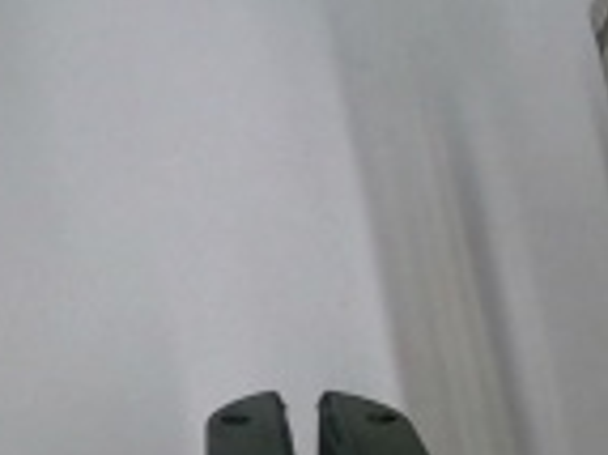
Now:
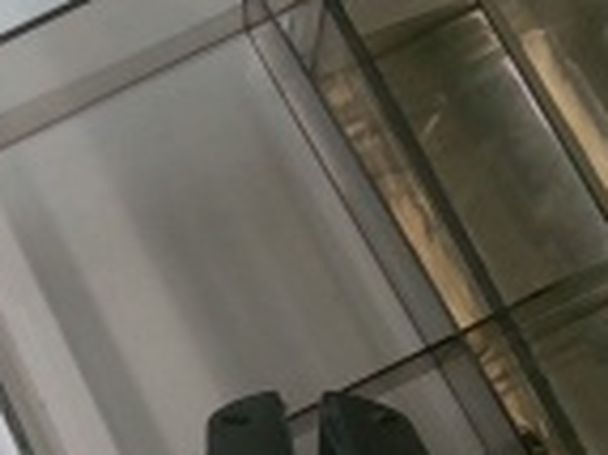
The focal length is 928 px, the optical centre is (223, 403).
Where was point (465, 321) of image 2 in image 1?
out of view
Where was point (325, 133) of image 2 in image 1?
out of view
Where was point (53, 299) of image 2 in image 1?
out of view
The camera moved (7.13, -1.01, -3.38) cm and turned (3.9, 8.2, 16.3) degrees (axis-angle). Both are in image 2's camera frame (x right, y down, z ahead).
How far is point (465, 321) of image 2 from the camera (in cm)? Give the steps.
Match in image 1: out of view, so can't triangulate
Depth ≈ 19.0 cm
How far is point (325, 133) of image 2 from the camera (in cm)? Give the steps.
Match in image 1: out of view, so can't triangulate
Depth ≈ 20.7 cm
